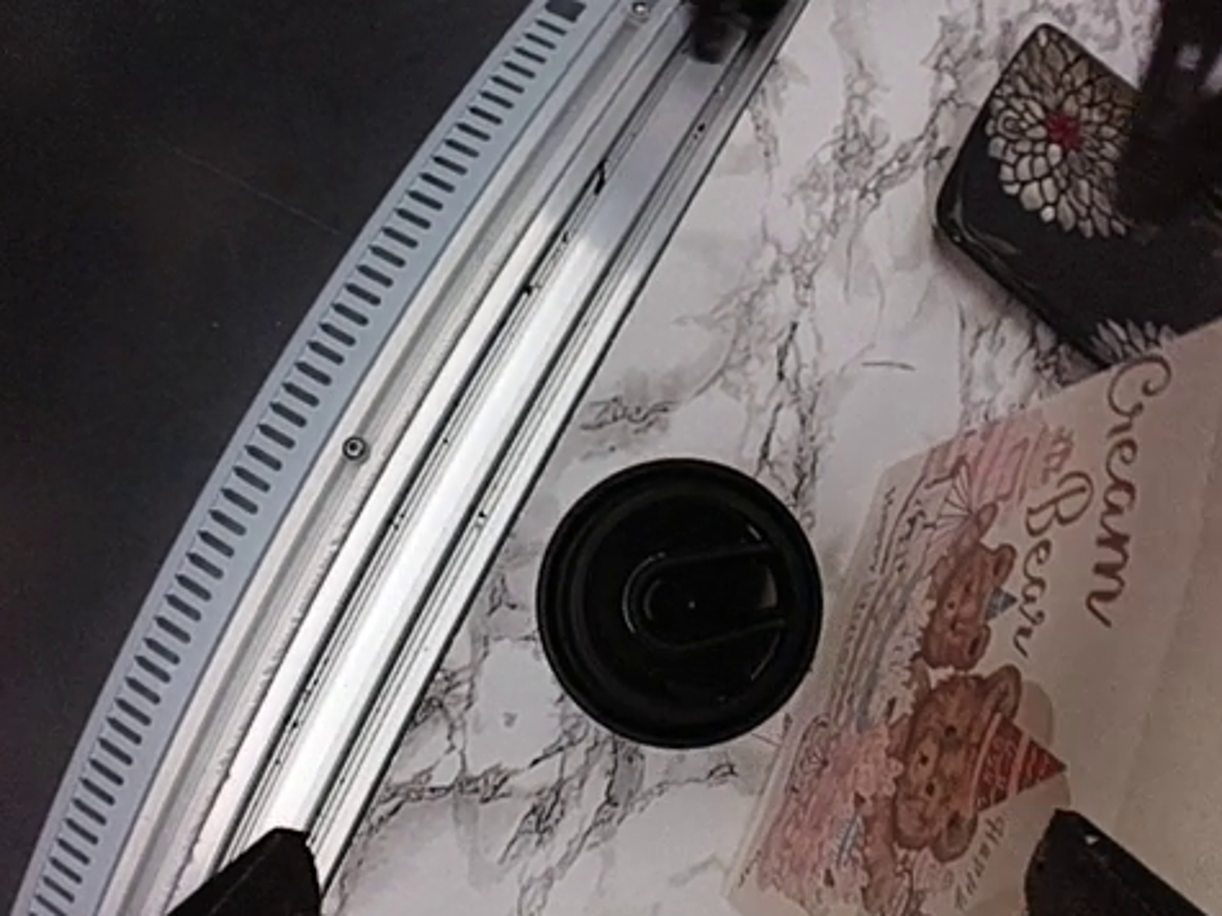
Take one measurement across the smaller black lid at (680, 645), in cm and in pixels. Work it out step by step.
Real span ≈ 8.6 cm
Edge pixels: (680, 461), (680, 747)
Span in the image = 747 - 461 = 286 px
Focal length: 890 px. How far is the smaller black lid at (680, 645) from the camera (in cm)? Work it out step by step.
Depth = focal length * real span / span in the image = 890 * 8.6 / 286 = 26.8 cm
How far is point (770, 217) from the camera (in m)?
0.427
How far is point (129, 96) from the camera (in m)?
0.380
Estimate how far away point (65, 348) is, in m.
0.349
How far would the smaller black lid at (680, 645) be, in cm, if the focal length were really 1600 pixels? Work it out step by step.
Depth = focal length * real span / span in the image = 1600 * 8.6 / 286 = 48.1 cm
